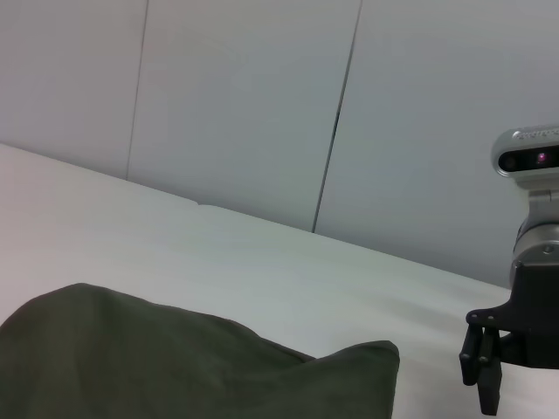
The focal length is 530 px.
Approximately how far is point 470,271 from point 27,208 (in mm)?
651

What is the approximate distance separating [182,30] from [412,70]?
1.306 feet

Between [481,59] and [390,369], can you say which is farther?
[481,59]

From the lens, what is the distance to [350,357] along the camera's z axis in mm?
359

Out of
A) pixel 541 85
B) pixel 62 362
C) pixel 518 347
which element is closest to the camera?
pixel 62 362

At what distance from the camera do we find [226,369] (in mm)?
350

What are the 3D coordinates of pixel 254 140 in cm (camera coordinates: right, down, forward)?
(-3.3, -12.6, 91.2)

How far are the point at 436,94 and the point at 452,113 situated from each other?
37 millimetres

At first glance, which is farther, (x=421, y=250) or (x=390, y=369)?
(x=421, y=250)

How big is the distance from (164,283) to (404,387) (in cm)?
26.0

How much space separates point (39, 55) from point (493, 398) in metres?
0.99

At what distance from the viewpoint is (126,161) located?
1.00 m

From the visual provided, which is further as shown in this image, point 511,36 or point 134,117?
point 134,117

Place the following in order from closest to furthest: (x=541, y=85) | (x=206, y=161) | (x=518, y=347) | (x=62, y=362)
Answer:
(x=62, y=362), (x=518, y=347), (x=541, y=85), (x=206, y=161)

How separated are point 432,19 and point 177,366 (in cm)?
65.9

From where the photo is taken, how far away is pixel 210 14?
0.90 meters

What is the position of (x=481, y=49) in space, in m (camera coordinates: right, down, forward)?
(0.299, -0.236, 0.772)

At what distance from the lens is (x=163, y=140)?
3.187ft

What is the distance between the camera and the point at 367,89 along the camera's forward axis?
0.83 metres

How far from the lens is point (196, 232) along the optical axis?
757 millimetres

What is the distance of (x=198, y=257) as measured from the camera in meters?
0.66

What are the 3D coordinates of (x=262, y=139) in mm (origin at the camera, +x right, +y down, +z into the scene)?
(-19, -126, 907)

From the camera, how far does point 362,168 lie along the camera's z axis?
0.86 m
